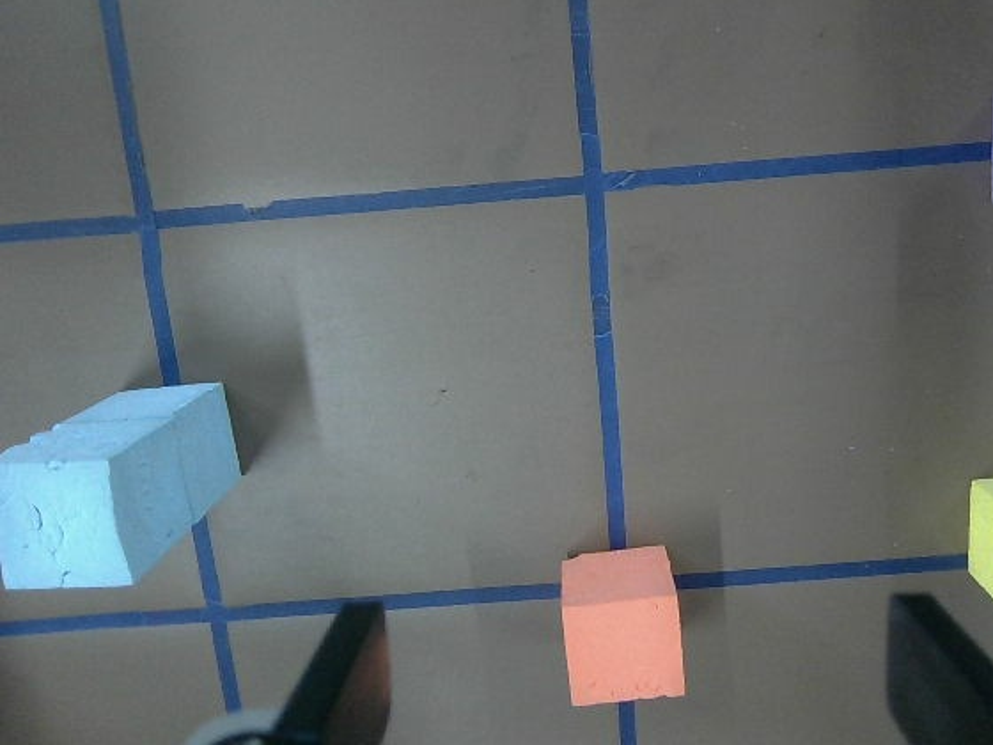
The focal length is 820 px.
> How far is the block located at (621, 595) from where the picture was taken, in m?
0.436
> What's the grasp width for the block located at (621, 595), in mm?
60
